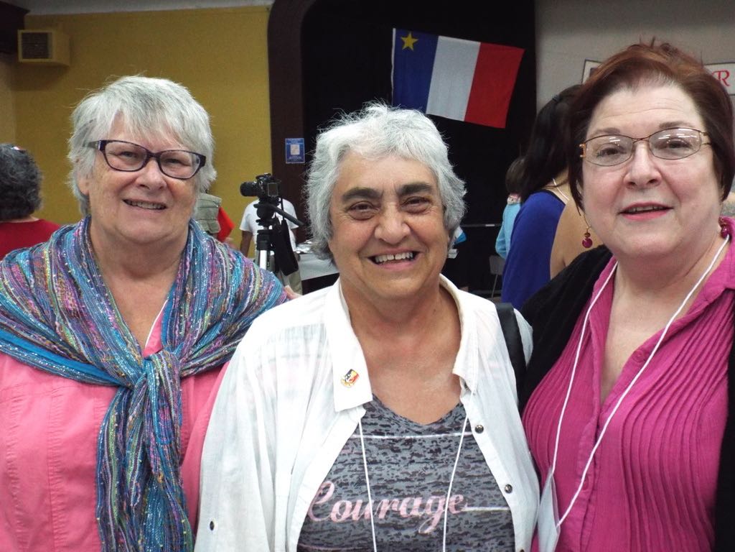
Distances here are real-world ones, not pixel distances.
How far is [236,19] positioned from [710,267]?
6.45 meters

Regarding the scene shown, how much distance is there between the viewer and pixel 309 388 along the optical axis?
4.99 feet

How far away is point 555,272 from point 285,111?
5012 millimetres

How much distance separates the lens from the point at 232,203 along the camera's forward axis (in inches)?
287

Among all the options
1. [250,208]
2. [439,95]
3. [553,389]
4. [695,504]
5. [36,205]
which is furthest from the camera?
[439,95]

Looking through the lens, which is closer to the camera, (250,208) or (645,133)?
(645,133)

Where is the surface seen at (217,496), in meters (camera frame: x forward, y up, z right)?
(1.48, -0.44, -0.30)

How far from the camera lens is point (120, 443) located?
1.60m

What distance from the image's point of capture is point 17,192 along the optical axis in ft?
9.30

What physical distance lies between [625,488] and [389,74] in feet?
22.4

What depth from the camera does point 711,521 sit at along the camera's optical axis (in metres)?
1.24

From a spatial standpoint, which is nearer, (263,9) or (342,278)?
(342,278)

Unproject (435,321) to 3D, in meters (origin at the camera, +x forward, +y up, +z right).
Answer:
(1.66, -0.10, 0.15)

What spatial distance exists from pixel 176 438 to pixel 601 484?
89cm

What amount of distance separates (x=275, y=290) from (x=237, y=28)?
5797mm

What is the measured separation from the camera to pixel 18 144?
24.3 ft

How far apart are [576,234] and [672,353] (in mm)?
1099

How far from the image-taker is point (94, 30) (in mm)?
7207

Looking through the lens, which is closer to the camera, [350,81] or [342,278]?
[342,278]

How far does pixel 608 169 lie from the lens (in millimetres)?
1425

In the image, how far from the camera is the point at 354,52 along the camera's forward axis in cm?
766

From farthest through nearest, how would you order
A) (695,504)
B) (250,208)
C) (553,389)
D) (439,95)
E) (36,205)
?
(439,95)
(250,208)
(36,205)
(553,389)
(695,504)

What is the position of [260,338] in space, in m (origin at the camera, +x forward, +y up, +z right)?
(1.55, -0.13, -0.23)
